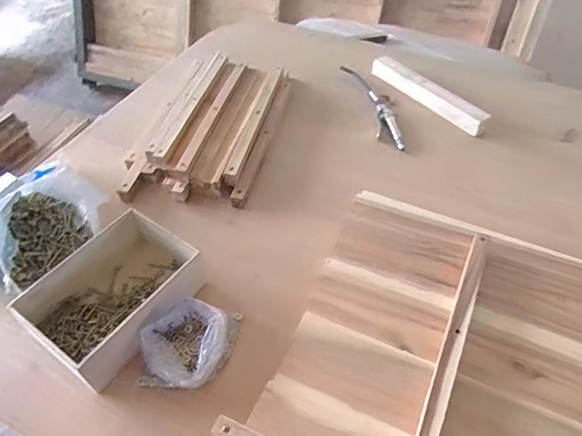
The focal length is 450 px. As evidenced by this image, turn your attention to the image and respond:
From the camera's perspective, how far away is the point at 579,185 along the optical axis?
75.4 cm

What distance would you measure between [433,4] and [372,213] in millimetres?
1352

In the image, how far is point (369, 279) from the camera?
61.2 centimetres

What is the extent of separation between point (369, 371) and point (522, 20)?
1560 mm

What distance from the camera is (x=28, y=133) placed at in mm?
1731

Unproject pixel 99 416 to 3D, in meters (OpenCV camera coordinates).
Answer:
(-0.229, 0.238, 0.535)

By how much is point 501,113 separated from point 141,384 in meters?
0.815

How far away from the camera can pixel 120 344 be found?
51.4cm

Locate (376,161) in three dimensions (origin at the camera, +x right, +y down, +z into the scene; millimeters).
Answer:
(150, -100, 787)

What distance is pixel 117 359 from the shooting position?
521 mm

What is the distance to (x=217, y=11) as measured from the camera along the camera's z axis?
205.7 centimetres

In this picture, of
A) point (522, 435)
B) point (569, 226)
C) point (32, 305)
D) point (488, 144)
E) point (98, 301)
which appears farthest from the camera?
point (488, 144)

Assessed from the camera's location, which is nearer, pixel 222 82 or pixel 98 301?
pixel 98 301

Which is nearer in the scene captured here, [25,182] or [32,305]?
[32,305]

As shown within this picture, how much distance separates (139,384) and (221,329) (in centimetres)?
11.7

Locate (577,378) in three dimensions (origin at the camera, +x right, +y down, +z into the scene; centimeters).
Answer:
(32.9, 18.5, 51.3)

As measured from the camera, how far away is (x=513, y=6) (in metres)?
1.645

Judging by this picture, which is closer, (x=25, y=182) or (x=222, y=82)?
(x=25, y=182)

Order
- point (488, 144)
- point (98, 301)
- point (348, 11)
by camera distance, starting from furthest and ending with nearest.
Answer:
point (348, 11), point (488, 144), point (98, 301)

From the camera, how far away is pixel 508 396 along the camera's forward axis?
500 mm

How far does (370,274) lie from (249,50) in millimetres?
666

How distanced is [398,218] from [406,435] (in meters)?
0.314

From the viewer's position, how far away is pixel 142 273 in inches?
25.26
